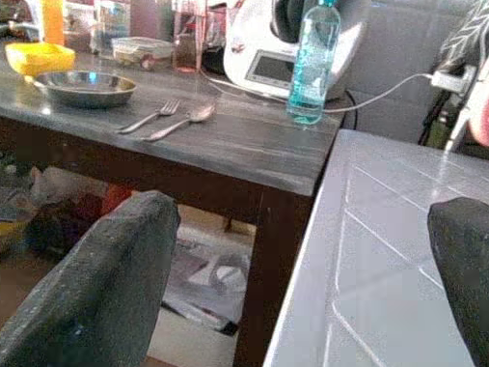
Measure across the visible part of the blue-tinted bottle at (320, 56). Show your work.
Actual span ~ 6.3 cm
Edge pixels: (297, 53), (333, 59)
Span in pixels = sqrt((333 - 297)**2 + (59 - 53)**2) = 36 px
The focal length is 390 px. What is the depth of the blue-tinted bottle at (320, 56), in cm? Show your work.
Depth = focal length * actual span / span in pixels = 390 * 6.3 / 36 = 68.2 cm
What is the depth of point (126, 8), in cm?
99.9
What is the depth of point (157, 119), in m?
0.612
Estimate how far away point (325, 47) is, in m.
0.671
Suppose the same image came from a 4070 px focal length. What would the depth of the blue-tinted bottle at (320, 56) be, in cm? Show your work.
Depth = focal length * actual span / span in pixels = 4070 * 6.3 / 36 = 712.2 cm
